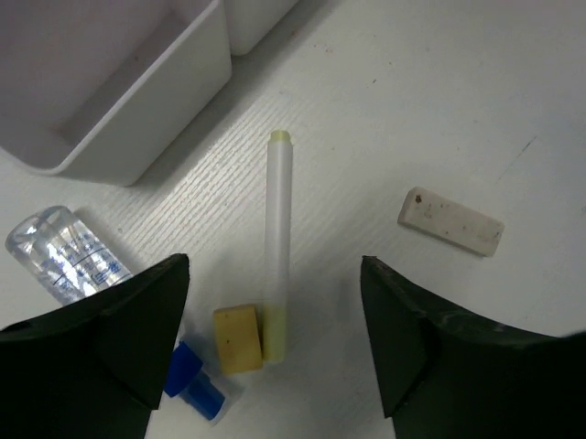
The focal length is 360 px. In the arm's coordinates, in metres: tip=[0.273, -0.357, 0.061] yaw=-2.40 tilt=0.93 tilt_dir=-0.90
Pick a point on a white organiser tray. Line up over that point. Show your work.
White organiser tray: at (104, 78)
Spot straight below the gripper: (268, 256)
Error right in the picture ≈ -0.085 m
Error up in the picture ≈ 0.092 m
Picture right, in the arm's axes = (cos(yaw), sin(yaw)) = (cos(-2.40), sin(-2.40)) = (-0.737, -0.675)
Picture up, in the arm's axes = (-sin(yaw), cos(yaw)) = (0.675, -0.737)
Move = error right · picture right + error up · picture up = -0.085 · (-0.737, -0.675) + 0.092 · (0.675, -0.737) = (0.125, -0.010) m
Target = tip + move = (0.273, -0.357) + (0.125, -0.010) = (0.398, -0.367) m
Distance to move = √(0.125² + (-0.010)²) = 0.125 m
Lined up already (within 0.02 m)? 0.125 ≥ 0.02, so no
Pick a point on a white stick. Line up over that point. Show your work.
White stick: at (279, 151)
Spot straight below the gripper: (268, 256)
Error right in the picture ≈ 0.005 m
Error up in the picture ≈ 0.056 m
Picture right, in the arm's axes = (cos(yaw), sin(yaw)) = (cos(-2.40), sin(-2.40)) = (-0.737, -0.675)
Picture up, in the arm's axes = (-sin(yaw), cos(yaw)) = (0.675, -0.737)
Move = error right · picture right + error up · picture up = 0.005 · (-0.737, -0.675) + 0.056 · (0.675, -0.737) = (0.034, -0.045) m
Target = tip + move = (0.273, -0.357) + (0.034, -0.045) = (0.307, -0.402) m
Distance to move = √(0.034² + (-0.045)²) = 0.056 m
Lined up already (within 0.02 m)? 0.056 ≥ 0.02, so no
